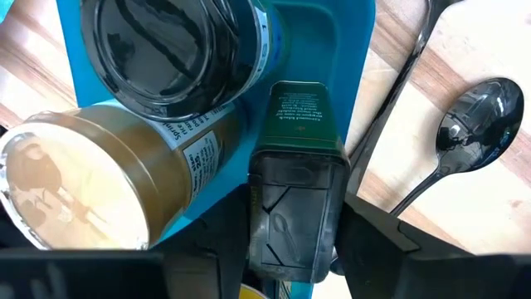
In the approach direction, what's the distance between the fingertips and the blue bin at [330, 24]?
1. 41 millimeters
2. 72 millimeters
2. 72 millimeters
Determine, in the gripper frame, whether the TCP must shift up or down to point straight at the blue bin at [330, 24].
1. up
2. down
1. up
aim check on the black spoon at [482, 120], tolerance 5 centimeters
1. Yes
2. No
2. No
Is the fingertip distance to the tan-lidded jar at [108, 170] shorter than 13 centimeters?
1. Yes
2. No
1. Yes
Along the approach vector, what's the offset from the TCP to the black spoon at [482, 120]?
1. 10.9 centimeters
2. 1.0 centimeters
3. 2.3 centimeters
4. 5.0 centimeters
4. 5.0 centimeters
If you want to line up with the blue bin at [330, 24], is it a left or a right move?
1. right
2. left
1. right
